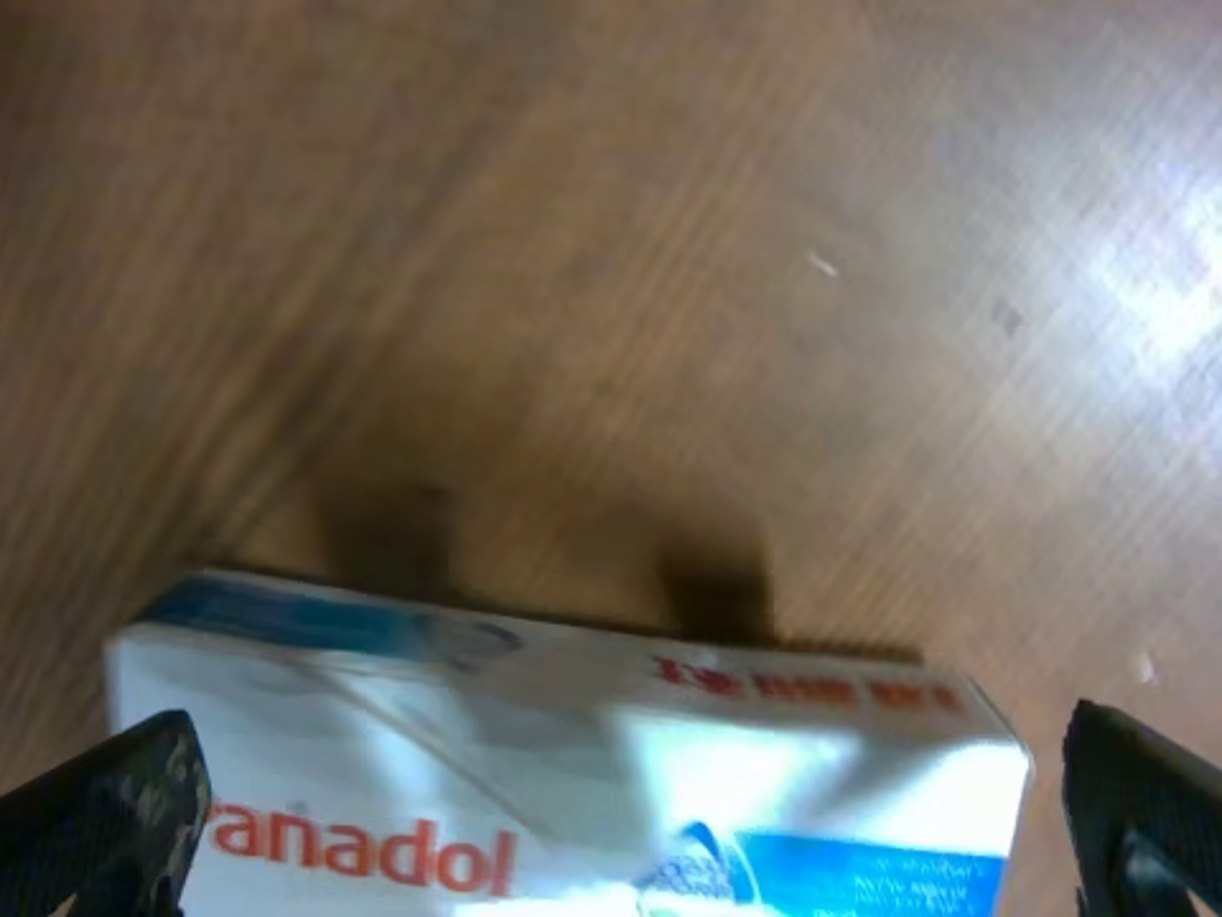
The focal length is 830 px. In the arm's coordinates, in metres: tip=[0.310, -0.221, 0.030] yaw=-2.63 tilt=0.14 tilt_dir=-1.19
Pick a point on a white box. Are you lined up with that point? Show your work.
White box: at (477, 762)
Going straight down, the gripper lands at: (600, 693)
Gap right in the image ~ -0.016 m
Gap up in the image ~ -0.007 m
Image right, in the arm's axes = (cos(yaw), sin(yaw)) = (cos(-2.63), sin(-2.63)) = (-0.872, -0.490)
Image up, in the arm's axes = (-sin(yaw), cos(yaw)) = (0.490, -0.872)
Move = gap right * image right + gap up * image up = -0.016 * (-0.872, -0.490) + (-0.007) * (0.490, -0.872) = (0.011, 0.014) m
Goal = tip + move = (0.310, -0.221) + (0.011, 0.014) = (0.321, -0.207) m
Length of the move = sqrt(0.011**2 + 0.014**2) = 0.018 m
Lined up (within 0.02 m)? 0.018 < 0.02, so yes
